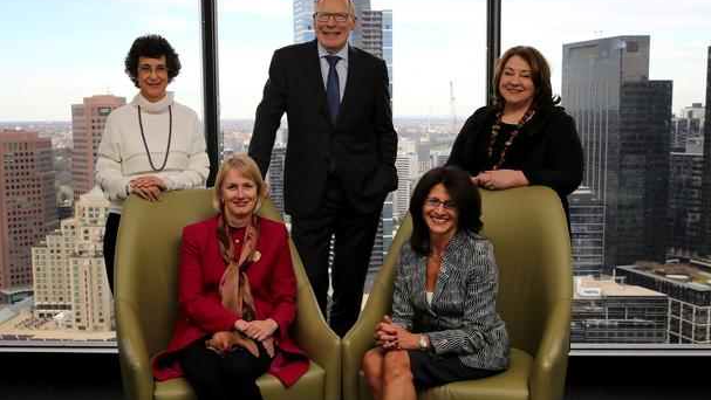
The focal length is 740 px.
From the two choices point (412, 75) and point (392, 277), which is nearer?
point (392, 277)

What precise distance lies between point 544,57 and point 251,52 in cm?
144

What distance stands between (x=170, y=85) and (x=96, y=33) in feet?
1.60

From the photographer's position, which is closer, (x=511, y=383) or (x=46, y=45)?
(x=511, y=383)

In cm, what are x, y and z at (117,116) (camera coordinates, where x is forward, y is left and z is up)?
(282, 91, 32)

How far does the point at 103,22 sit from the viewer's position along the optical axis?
349 cm

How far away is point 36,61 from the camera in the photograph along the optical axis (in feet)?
11.6

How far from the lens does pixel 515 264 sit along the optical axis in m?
2.66

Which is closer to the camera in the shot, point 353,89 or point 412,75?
point 353,89

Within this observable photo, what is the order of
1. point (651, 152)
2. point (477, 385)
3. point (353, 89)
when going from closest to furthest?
1. point (477, 385)
2. point (353, 89)
3. point (651, 152)

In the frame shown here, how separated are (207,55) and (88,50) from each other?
22.9 inches

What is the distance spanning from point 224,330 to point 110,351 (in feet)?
4.60

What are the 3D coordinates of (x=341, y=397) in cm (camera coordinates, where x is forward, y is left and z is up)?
(250, 5, -67)

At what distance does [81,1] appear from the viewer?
3.48 metres

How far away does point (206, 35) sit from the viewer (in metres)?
3.45

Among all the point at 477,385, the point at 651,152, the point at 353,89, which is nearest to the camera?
the point at 477,385

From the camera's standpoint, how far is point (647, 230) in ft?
11.6

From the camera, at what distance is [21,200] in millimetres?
3570

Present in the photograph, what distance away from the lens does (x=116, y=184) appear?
108 inches

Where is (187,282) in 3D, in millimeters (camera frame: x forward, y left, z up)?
(2462, 557, -275)

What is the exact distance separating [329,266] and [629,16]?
5.96ft

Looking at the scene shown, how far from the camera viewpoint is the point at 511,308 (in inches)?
105

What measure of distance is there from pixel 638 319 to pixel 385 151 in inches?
61.6
